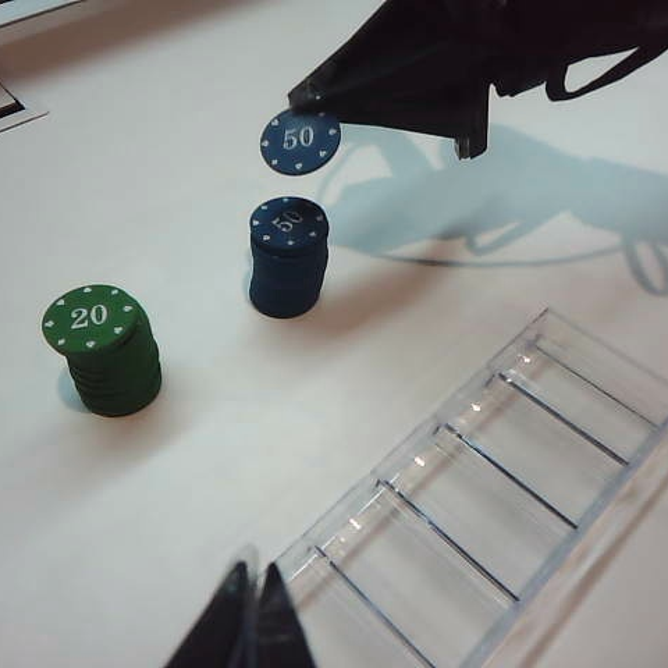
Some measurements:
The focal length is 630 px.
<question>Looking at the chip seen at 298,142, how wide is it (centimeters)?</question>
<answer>3.6 cm.</answer>
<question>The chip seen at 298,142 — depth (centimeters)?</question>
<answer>28.9 cm.</answer>
